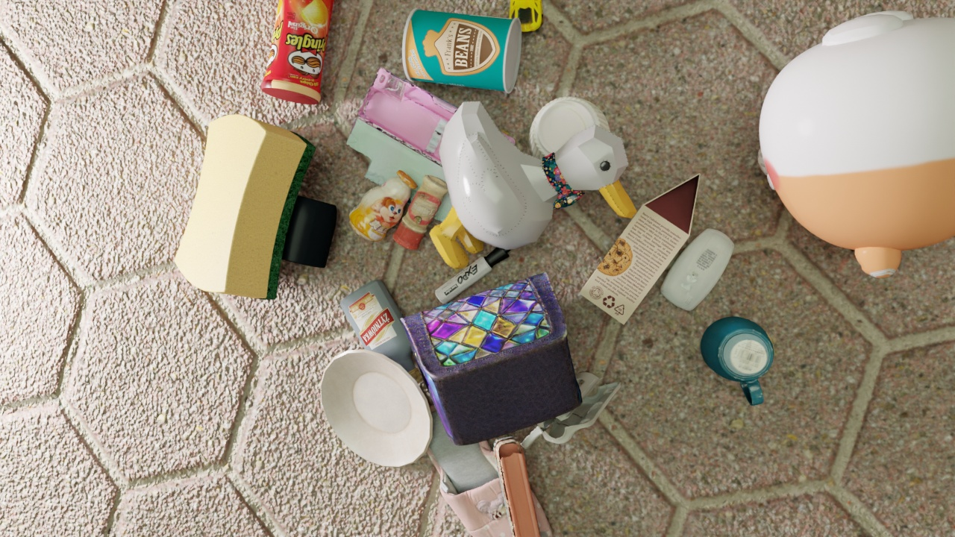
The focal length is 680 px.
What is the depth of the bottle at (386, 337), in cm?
100.1
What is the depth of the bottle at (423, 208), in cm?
98.3
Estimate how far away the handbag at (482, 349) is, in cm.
89.2
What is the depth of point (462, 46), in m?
0.90
